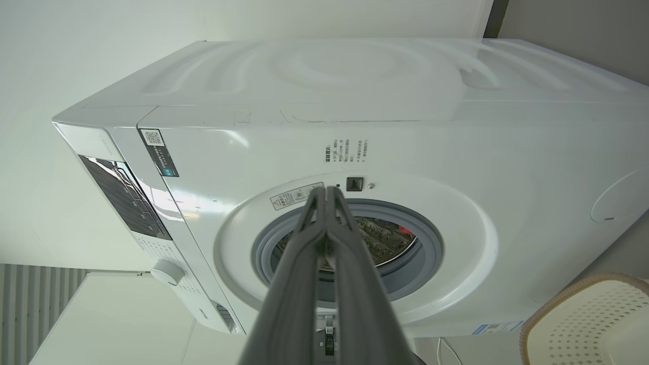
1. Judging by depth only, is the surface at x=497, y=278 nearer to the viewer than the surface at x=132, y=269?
yes
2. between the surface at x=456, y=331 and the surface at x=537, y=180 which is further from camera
Farther: the surface at x=456, y=331
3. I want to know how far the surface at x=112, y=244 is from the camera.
The depth is 1297 mm.
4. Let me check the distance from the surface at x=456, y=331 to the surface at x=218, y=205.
That's roughly 656 mm.
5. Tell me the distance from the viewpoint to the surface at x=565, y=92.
Maybe 333 mm.
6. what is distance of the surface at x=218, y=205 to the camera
I'd estimate 341 mm.
